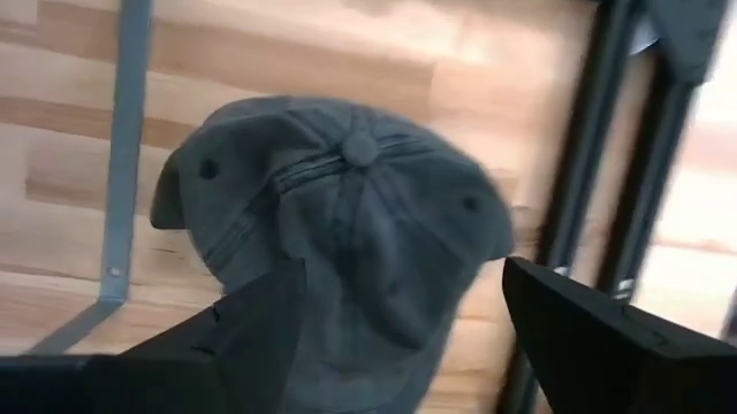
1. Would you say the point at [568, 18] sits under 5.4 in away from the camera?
no
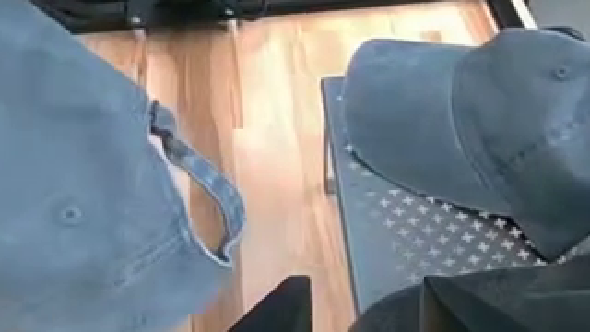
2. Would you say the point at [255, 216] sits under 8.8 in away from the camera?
no
